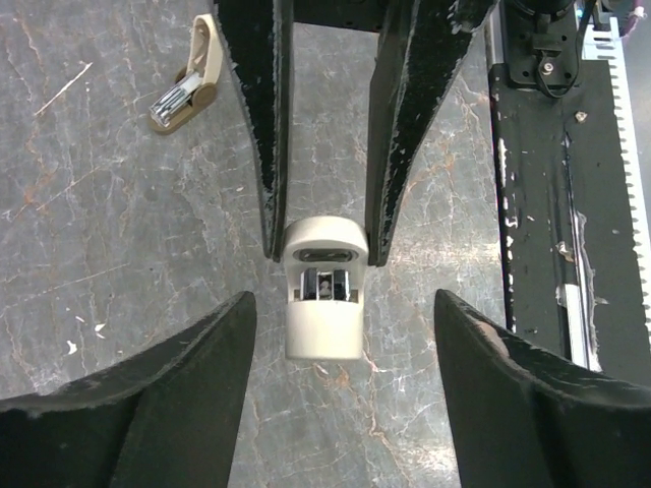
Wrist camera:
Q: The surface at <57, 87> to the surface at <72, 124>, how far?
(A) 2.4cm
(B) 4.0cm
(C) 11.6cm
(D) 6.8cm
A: B
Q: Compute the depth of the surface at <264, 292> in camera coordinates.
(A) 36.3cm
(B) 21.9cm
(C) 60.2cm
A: A
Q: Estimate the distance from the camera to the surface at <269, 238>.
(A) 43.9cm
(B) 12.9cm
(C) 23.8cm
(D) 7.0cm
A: B
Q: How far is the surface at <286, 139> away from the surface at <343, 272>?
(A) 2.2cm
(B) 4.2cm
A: B
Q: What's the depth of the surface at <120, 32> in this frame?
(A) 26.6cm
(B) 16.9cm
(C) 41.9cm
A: C
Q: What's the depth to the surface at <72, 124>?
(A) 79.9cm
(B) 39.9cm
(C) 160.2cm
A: B
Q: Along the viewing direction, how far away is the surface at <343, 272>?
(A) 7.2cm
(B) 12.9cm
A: B
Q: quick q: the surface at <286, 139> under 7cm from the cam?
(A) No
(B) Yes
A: A
